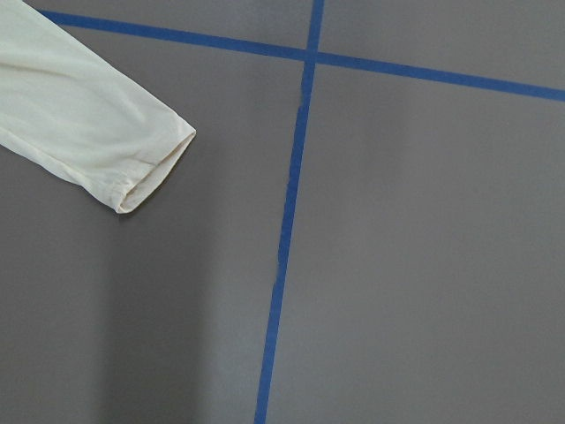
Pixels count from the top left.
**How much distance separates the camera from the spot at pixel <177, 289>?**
36.2 centimeters.

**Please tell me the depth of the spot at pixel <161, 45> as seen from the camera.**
35.9 centimeters.

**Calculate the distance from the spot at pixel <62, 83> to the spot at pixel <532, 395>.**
51.0 centimeters.

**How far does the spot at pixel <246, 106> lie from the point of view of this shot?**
36.2 centimeters.

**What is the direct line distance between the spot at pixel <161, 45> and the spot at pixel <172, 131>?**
7.7 centimeters.

